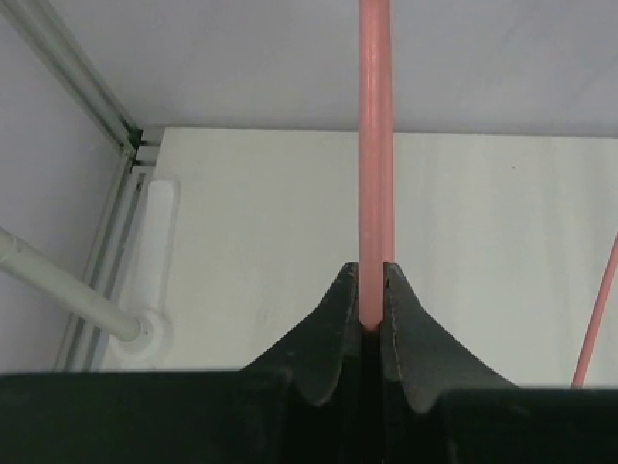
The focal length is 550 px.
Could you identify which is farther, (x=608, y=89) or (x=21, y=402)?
(x=608, y=89)

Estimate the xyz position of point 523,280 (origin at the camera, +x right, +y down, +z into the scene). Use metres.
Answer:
(0.230, 0.052, 0.572)

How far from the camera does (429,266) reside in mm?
596

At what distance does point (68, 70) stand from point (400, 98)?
0.369 m

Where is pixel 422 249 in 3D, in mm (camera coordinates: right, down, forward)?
(126, 19, 605)

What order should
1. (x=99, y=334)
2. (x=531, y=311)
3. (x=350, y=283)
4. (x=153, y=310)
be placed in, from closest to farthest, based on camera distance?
1. (x=350, y=283)
2. (x=531, y=311)
3. (x=153, y=310)
4. (x=99, y=334)

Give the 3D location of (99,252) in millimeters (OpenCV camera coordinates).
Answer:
(-252, 24, 700)

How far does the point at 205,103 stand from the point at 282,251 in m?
0.210

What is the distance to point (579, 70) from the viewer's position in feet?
1.787

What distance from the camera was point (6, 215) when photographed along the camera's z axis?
57.4 cm

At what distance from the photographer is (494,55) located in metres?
0.545

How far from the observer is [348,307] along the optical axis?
110 mm

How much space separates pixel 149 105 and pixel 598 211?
0.554 m

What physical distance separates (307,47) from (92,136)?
0.303 metres

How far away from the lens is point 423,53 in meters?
0.556

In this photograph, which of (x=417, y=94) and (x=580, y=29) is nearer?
(x=580, y=29)

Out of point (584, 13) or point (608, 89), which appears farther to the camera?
point (608, 89)

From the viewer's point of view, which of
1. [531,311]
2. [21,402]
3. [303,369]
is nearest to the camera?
[21,402]

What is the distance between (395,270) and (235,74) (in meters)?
0.534

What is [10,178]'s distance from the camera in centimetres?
57.6

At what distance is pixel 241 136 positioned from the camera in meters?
0.707

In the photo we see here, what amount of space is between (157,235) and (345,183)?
222 millimetres

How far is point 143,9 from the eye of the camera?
1.824ft
